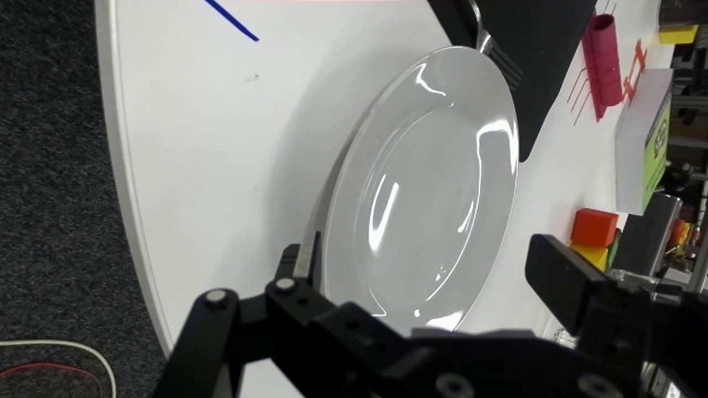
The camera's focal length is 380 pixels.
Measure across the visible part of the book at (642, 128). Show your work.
True span ≈ 30.1 cm
Edge pixels: (635, 214), (647, 69)
Span in the image = √((647 - 635)² + (214 - 69)²) = 145 px
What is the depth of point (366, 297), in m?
0.264
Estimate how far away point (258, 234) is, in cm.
20.1
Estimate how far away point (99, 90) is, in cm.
74.3
